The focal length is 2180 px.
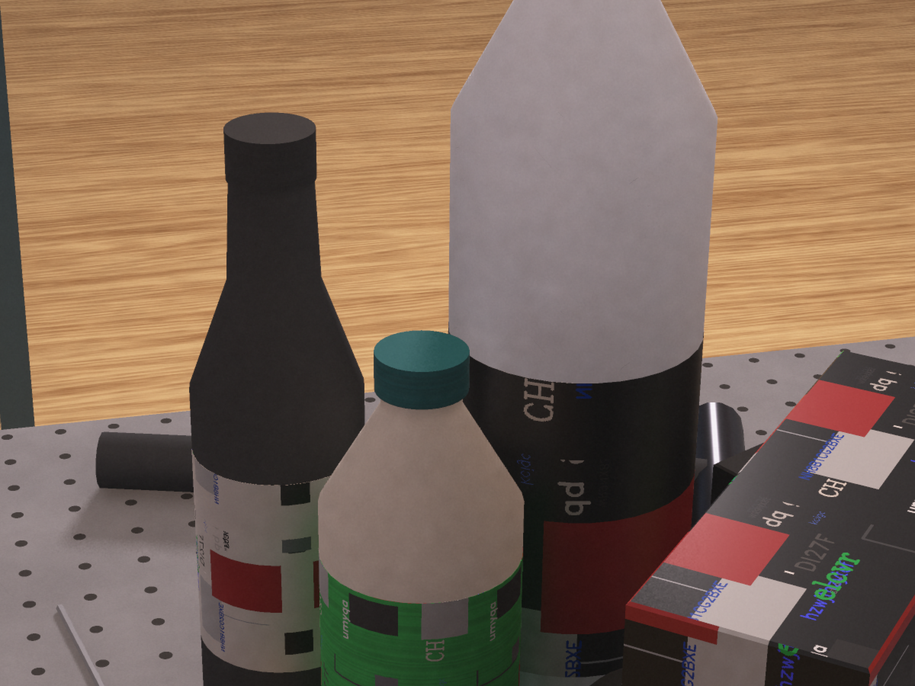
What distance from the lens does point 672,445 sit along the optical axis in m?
0.739

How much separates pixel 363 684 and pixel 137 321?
2.307m

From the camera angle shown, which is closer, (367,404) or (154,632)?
(154,632)

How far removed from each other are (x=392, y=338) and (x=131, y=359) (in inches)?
87.06

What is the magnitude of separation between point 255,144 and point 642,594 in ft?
0.811

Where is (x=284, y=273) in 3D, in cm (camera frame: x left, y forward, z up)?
(5.7, 71.4, 2.3)

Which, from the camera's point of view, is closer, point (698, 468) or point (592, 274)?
point (592, 274)

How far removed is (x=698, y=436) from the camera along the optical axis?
0.960 meters

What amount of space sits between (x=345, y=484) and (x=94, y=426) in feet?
1.149

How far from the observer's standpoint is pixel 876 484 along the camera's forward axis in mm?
558

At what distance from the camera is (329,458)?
73.4cm

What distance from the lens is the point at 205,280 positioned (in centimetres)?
309.3

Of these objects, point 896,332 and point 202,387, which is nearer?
point 202,387

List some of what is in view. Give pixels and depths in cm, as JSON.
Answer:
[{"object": "bottle", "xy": [268, 415], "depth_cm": 72.1}]

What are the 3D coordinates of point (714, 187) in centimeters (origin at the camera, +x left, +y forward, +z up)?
(-40.5, 344.1, 24.6)

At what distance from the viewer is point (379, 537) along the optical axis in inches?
26.67

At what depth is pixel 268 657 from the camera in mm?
761

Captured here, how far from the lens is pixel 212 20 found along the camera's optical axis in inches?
165.55
